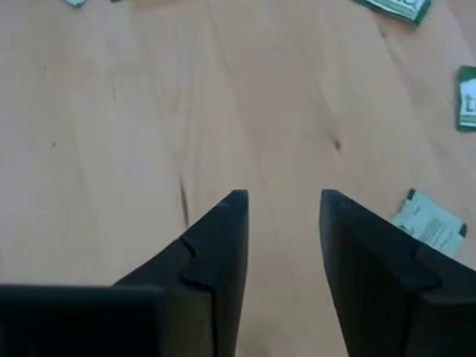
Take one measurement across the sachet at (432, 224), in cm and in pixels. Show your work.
True size: about 3.5 cm
Edge pixels: (401, 205), (461, 241)
Size in the image = sqrt((461 - 401)^2 + (241 - 205)^2) = 70 px
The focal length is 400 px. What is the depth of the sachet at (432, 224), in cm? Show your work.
Distance from the camera = focal length * true size / size in the image = 400 * 3.5 / 70 = 20.0 cm
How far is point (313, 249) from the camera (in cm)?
20.4
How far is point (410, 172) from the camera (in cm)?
21.5
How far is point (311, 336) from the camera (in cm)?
19.2
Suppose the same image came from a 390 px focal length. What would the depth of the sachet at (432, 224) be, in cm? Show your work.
Distance from the camera = focal length * true size / size in the image = 390 * 3.5 / 70 = 19.5 cm
